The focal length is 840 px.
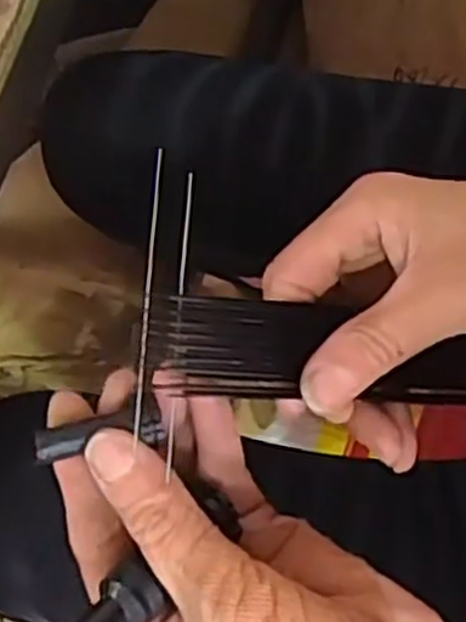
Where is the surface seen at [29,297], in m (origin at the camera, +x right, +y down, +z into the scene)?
(-0.240, -0.018, 0.994)

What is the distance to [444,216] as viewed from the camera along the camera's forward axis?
28.6 cm

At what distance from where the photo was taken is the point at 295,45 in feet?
3.718

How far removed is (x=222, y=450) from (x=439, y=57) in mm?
542

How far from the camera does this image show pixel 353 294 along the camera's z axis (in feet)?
1.019

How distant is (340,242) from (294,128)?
0.524 feet

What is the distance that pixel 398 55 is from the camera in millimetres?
749

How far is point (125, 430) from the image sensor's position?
260 millimetres

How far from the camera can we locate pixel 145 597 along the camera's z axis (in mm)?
252

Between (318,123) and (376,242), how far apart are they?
0.540ft

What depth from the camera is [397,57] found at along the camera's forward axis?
0.752m

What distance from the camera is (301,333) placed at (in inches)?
11.23

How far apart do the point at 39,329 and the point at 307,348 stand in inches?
30.20

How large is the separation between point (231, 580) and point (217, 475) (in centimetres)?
4.5

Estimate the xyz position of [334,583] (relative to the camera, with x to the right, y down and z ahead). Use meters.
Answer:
(0.031, 0.084, 0.275)

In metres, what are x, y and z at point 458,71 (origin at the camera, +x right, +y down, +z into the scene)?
(0.194, -0.206, 0.715)

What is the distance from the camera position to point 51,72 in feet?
3.752
